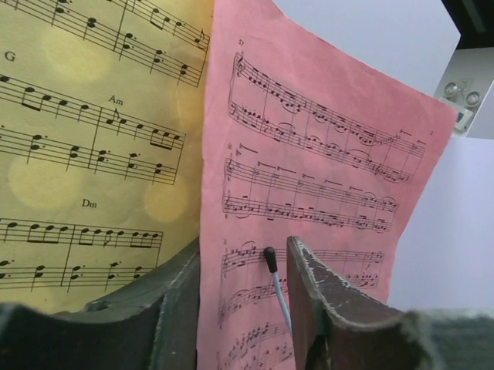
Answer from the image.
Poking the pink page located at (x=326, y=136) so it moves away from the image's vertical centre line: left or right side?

left

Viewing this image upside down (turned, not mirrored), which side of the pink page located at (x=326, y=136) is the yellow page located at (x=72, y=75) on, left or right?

right

